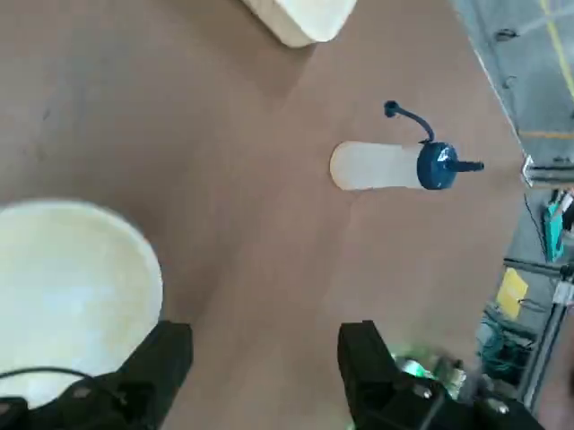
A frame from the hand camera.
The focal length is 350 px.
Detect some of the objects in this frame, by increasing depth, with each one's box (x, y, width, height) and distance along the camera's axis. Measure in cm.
white container: [0, 201, 162, 207]; 33.1 cm
white squeeze bottle: [330, 101, 154, 90]; 36.1 cm
white container: [243, 0, 113, 47]; 36.5 cm
white container: [330, 142, 92, 49]; 45.0 cm
yellow object: [518, 131, 56, 9]; 252.2 cm
yellow object: [497, 269, 31, 50]; 262.6 cm

